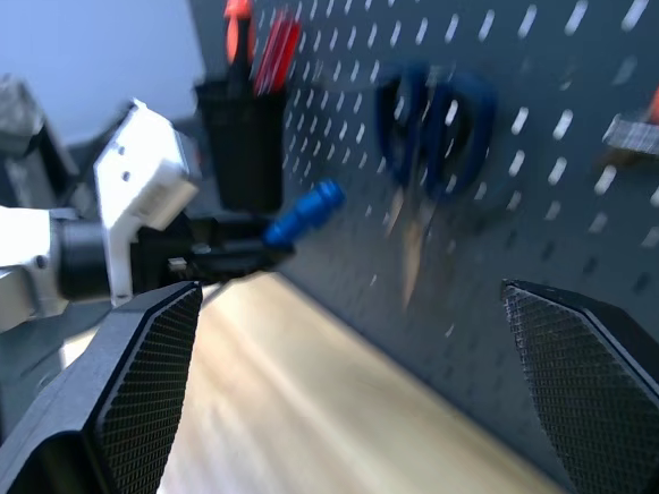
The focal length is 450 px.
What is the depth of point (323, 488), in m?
0.344
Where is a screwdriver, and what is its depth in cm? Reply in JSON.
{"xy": [238, 7], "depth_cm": 33.5}
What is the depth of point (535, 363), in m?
0.092
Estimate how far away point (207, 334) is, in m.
0.548
